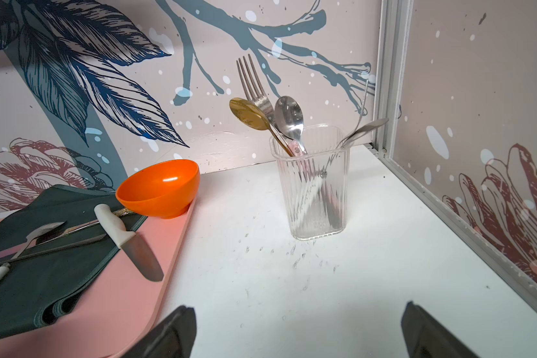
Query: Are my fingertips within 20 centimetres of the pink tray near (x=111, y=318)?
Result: no
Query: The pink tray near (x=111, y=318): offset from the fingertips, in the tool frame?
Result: left by 18.9 centimetres; down by 11.7 centimetres; forward by 7.9 centimetres
